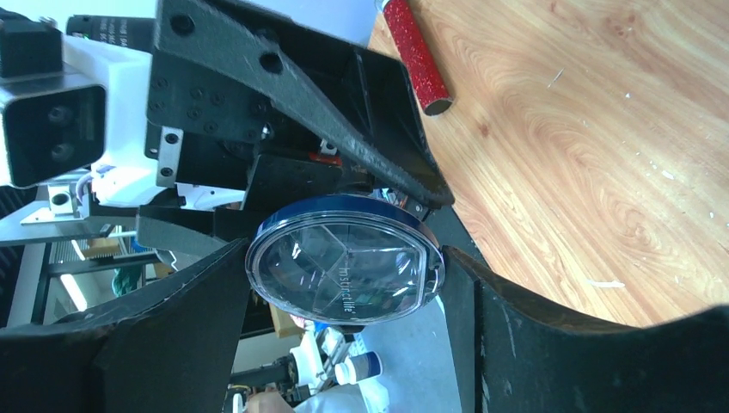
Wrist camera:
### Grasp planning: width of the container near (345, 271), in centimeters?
6.9 cm or so.

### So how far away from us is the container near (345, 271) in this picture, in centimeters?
Roughly 13.2 cm from the viewpoint.

